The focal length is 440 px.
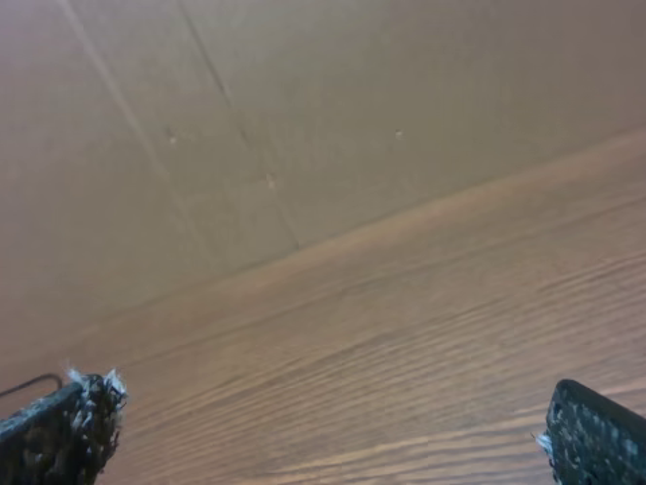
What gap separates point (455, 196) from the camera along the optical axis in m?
0.592

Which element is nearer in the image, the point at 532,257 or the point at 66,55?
the point at 532,257

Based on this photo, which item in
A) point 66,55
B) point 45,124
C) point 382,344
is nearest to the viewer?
point 382,344

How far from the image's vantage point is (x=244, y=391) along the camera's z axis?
423 millimetres

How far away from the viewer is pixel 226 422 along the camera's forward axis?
1.296 ft

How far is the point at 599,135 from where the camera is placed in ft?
1.824

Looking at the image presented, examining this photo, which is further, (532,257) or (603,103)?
(603,103)

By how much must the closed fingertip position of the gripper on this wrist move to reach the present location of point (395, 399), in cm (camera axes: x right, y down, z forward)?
(5.2, 8.5, 23.7)

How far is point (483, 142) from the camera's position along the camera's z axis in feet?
1.885

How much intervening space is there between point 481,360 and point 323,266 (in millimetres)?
285

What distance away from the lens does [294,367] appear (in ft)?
1.380

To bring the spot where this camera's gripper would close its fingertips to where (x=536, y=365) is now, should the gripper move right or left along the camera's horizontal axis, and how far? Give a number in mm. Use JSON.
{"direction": "right", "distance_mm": 147}

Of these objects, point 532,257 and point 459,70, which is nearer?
point 532,257

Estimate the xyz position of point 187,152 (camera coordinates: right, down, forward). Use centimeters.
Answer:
(-18.9, -12.6, 62.0)

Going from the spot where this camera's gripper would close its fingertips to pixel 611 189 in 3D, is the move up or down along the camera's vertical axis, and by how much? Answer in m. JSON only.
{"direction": "up", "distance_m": 0.090}

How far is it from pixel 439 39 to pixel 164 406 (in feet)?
1.715

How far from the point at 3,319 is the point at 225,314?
0.480 m

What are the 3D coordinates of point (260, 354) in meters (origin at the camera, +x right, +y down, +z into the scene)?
(-0.065, 0.118, 0.463)

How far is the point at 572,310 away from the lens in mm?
329

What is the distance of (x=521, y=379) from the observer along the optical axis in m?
0.297

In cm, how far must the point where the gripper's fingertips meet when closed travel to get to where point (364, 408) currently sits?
26.2

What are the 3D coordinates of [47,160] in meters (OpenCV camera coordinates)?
(-0.399, -0.118, 0.644)

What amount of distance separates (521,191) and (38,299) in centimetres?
77.9

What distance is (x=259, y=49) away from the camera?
55.1 cm

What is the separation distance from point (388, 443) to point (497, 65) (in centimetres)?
46.1

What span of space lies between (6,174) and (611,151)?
833 mm

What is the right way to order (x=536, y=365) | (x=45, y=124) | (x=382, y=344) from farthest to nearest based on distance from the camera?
1. (x=45, y=124)
2. (x=382, y=344)
3. (x=536, y=365)
